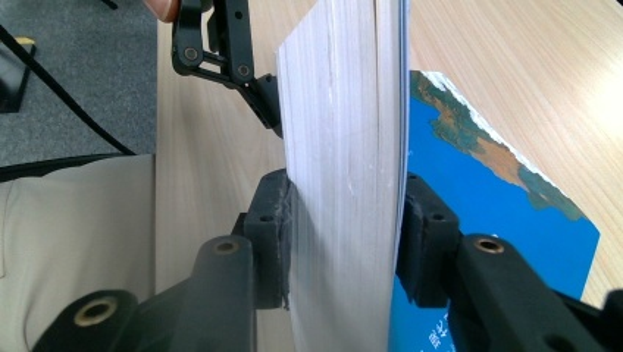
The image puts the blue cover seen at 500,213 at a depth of 25.6 centimetres.
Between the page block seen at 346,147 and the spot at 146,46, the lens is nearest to the page block seen at 346,147.
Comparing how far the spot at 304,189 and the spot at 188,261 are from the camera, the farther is the spot at 188,261.
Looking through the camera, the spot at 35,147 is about 98.2 centimetres away.
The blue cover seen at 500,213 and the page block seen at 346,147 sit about 22.5 centimetres from each other.
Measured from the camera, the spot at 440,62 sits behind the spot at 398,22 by 26.6 centimetres.
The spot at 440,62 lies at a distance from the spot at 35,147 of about 118.1 centimetres.
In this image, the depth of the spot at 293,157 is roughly 10.1 centimetres.
